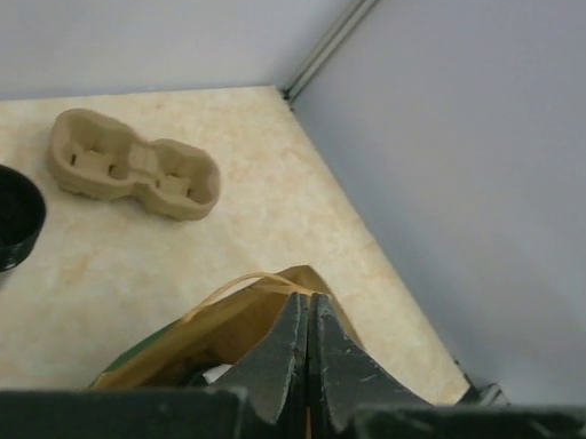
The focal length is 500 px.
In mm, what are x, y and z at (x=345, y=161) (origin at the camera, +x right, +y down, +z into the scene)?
(111, -121, 1048)

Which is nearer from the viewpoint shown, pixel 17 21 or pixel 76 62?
pixel 17 21

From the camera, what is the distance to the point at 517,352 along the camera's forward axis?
0.894m

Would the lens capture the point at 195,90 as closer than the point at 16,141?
No

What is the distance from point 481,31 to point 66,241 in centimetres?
70.2

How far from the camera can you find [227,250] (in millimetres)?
737

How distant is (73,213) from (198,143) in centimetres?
25.3

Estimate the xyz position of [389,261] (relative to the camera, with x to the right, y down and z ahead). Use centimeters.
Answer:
(19.1, 8.2, 96.5)

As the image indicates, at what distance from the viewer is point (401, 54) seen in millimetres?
912

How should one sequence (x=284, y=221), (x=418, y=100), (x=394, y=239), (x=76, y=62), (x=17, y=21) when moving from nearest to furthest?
(x=17, y=21) < (x=76, y=62) < (x=284, y=221) < (x=418, y=100) < (x=394, y=239)

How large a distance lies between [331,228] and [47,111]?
0.485m

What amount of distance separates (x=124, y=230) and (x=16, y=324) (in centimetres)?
17.8

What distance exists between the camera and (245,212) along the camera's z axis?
799 mm

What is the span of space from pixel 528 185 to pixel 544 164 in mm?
44

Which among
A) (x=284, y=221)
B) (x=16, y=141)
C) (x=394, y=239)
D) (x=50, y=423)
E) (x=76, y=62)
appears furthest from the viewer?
(x=394, y=239)

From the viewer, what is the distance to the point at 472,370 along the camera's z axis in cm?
95.4

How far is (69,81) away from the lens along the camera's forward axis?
0.707 metres

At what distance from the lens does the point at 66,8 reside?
60.1cm

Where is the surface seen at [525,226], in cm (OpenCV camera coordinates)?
(40.0, 1.3, 83.3)

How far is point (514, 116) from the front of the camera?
80.6 cm

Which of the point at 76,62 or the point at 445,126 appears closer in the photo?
the point at 76,62

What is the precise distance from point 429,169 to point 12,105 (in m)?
0.682

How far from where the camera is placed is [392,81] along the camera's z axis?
36.85 inches
